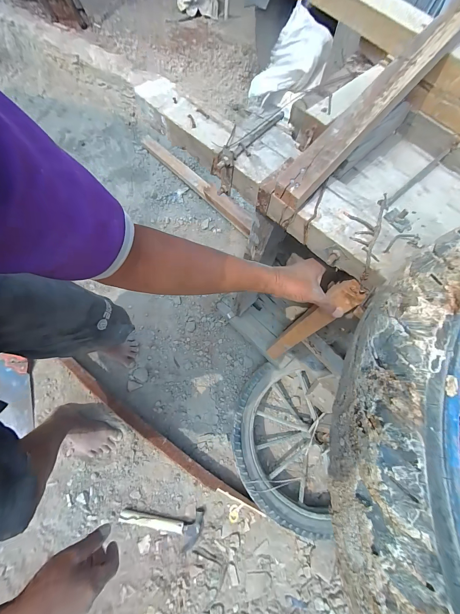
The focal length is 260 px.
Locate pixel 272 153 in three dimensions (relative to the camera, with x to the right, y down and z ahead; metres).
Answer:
(0.065, -0.236, 0.401)

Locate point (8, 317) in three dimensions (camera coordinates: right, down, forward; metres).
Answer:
(-0.379, 0.017, 0.448)

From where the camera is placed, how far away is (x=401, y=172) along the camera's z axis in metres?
0.45

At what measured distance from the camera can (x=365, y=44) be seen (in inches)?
19.17

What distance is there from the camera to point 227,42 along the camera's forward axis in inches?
63.41

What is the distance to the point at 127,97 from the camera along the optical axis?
1.44 m

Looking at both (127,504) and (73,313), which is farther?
(127,504)

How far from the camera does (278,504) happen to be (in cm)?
78.7

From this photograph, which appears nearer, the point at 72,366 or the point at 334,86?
the point at 334,86

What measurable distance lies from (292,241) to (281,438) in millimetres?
679

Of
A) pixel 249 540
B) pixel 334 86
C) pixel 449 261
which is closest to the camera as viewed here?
pixel 449 261

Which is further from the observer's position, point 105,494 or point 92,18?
point 92,18

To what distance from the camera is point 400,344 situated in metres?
0.19

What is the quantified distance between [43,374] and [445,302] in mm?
1141

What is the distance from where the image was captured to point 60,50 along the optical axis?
4.857 ft

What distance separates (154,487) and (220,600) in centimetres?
36.9

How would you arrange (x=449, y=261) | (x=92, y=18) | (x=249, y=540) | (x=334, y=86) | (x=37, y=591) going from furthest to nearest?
1. (x=92, y=18)
2. (x=249, y=540)
3. (x=334, y=86)
4. (x=37, y=591)
5. (x=449, y=261)

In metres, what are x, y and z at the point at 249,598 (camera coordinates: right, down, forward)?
(0.060, 0.881, 0.791)

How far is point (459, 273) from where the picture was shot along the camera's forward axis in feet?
0.70

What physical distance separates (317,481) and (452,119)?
103.3cm

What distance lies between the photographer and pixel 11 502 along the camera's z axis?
1.369 feet

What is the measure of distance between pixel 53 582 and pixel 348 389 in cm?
42.6

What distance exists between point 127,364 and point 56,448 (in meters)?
0.36
